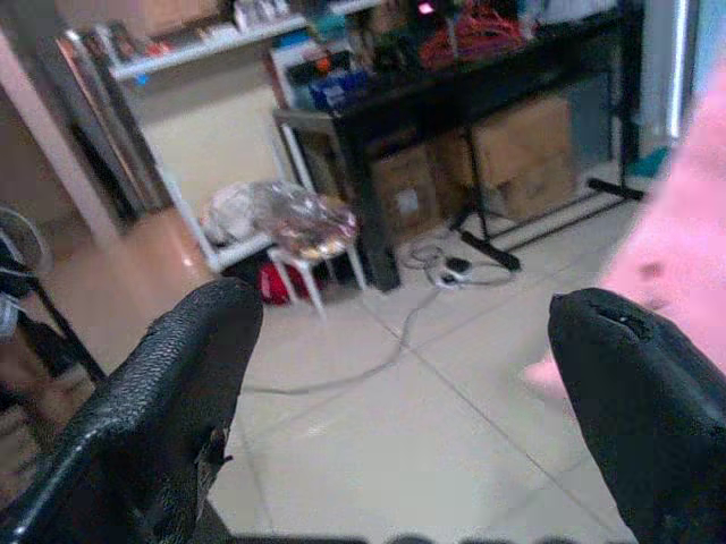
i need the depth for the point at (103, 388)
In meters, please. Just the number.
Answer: 0.064
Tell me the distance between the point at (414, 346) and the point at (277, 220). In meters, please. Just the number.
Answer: 0.620
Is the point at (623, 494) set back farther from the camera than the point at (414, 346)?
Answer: No.
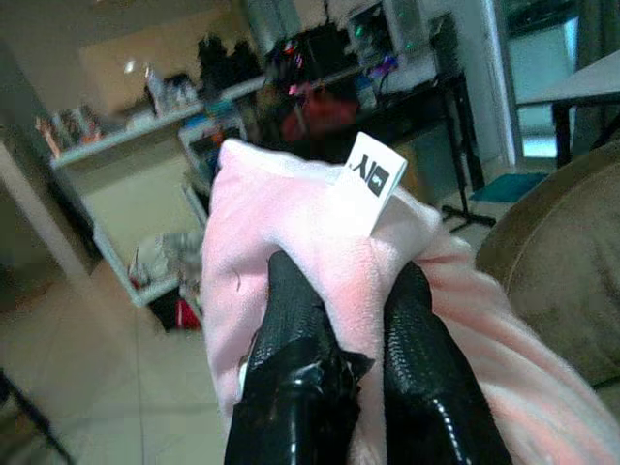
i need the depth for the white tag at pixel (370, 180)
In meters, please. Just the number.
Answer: 0.075
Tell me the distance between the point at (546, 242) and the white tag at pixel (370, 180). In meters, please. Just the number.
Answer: 0.619
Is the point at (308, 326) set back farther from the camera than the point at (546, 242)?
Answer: No.
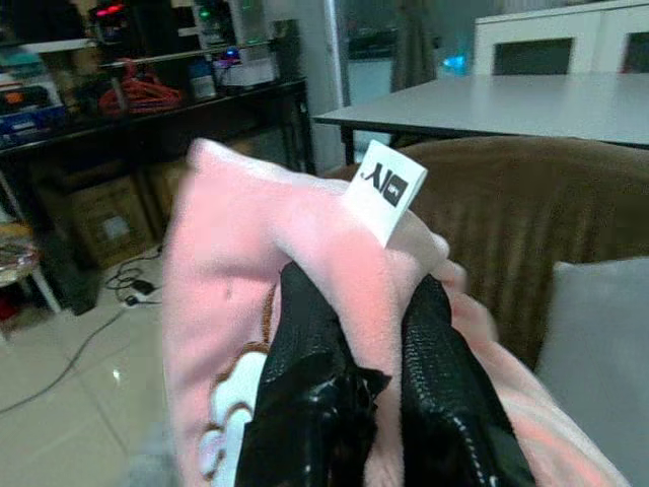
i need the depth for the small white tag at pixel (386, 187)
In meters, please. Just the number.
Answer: 0.071
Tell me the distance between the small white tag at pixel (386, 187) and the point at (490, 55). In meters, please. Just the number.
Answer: 1.489
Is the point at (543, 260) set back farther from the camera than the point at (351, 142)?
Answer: No.
